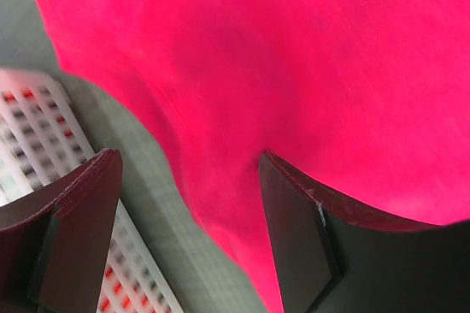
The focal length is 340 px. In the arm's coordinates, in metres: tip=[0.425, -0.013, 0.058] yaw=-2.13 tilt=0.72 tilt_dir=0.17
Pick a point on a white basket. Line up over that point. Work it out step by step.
White basket: at (3, 134)
Going straight down, the gripper lands at: (213, 139)
Error right in the image ≈ -0.098 m
Error up in the image ≈ 0.000 m
Image right, in the arm's axes = (cos(yaw), sin(yaw)) = (cos(-2.13), sin(-2.13)) = (-0.531, -0.848)
Image up, in the arm's axes = (-sin(yaw), cos(yaw)) = (0.848, -0.531)
Move = error right × image right + error up × image up = -0.098 × (-0.531, -0.848) + 0.000 × (0.848, -0.531) = (0.052, 0.083) m
Goal = tip + move = (0.425, -0.013) + (0.052, 0.083) = (0.477, 0.070) m
Length of the move = √(0.052² + 0.083²) = 0.098 m
Lined up already (within 0.02 m)? 0.098 ≥ 0.02, so no
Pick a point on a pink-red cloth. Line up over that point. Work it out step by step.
Pink-red cloth: at (300, 34)
Going straight down, the gripper lands at: (213, 139)
Error right in the image ≈ 0.035 m
Error up in the image ≈ 0.052 m
Image right, in the arm's axes = (cos(yaw), sin(yaw)) = (cos(-2.13), sin(-2.13)) = (-0.531, -0.848)
Image up, in the arm's axes = (-sin(yaw), cos(yaw)) = (0.848, -0.531)
Move = error right × image right + error up × image up = 0.035 × (-0.531, -0.848) + 0.052 × (0.848, -0.531) = (0.026, -0.057) m
Goal = tip + move = (0.425, -0.013) + (0.026, -0.057) = (0.451, -0.070) m
Length of the move = √(0.026² + (-0.057)²) = 0.063 m
Lined up already (within 0.02 m)? 0.063 ≥ 0.02, so no
